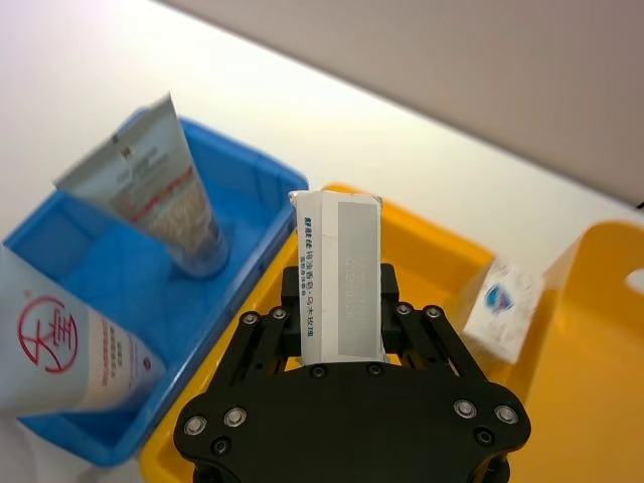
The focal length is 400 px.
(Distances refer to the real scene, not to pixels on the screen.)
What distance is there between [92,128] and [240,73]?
0.180 m

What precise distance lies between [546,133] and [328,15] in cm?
25.7

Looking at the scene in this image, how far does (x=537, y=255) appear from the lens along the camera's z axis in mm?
372

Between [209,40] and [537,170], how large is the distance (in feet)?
1.388

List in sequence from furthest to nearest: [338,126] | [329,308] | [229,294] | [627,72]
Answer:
[338,126] > [627,72] > [229,294] > [329,308]

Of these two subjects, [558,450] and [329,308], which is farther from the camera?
[558,450]

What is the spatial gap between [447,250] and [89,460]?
0.267 m

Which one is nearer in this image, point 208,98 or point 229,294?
point 229,294

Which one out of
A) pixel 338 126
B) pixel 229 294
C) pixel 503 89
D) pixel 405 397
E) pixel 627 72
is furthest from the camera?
pixel 338 126

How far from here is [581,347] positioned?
33.4cm

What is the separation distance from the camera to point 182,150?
0.225m

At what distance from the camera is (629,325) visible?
0.328 metres

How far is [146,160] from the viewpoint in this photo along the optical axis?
0.207 meters

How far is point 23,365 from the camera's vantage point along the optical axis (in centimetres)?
16.6

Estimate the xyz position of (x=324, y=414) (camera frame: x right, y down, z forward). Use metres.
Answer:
(0.000, 0.049, 0.112)

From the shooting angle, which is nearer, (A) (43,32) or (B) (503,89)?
(B) (503,89)

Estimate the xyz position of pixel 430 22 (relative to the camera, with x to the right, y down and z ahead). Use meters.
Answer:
(0.100, -0.205, 0.369)

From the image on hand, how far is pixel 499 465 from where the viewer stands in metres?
0.109

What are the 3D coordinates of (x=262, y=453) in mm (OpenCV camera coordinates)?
(-16, 55, 102)

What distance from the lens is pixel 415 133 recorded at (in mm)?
435

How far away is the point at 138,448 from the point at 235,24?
48.1cm

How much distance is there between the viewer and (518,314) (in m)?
0.238

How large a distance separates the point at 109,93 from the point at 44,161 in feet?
0.359
